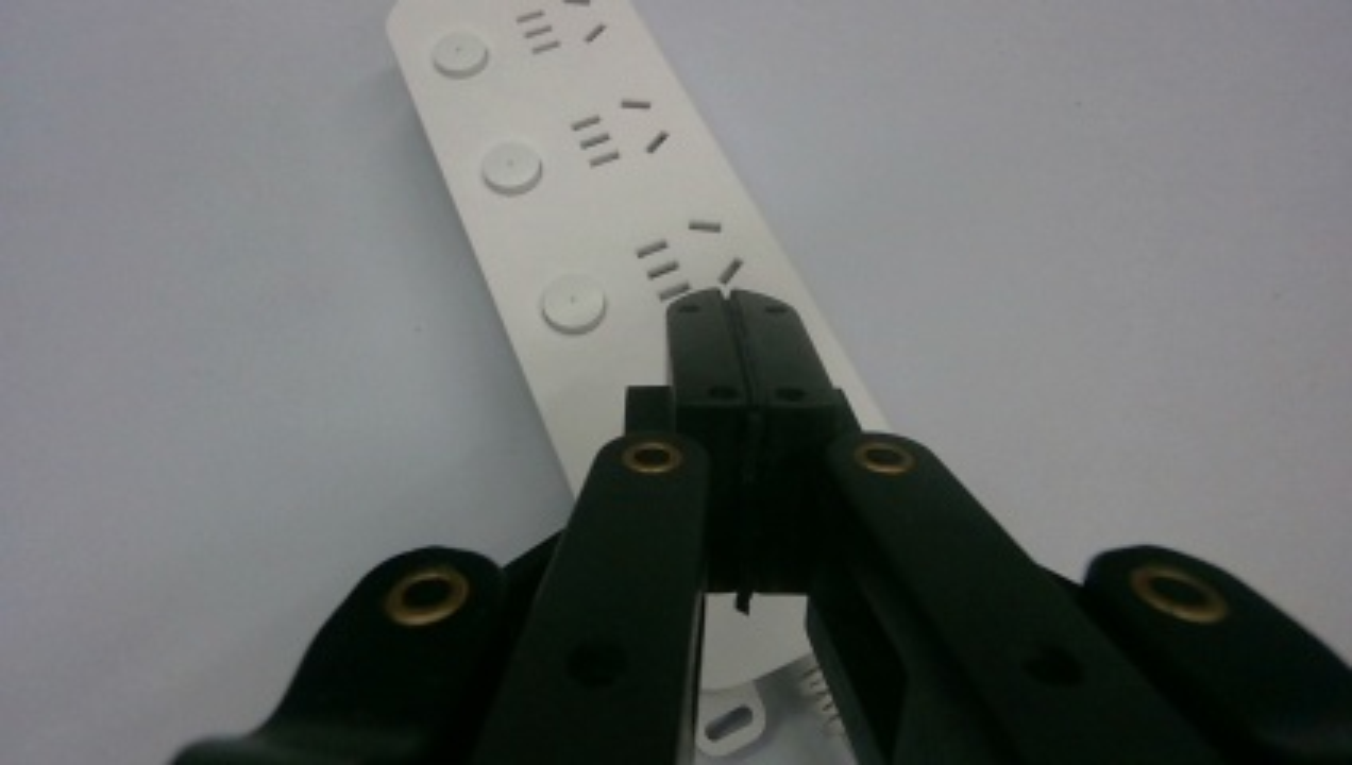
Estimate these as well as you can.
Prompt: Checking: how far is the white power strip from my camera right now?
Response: The white power strip sits about 17.3 cm away.

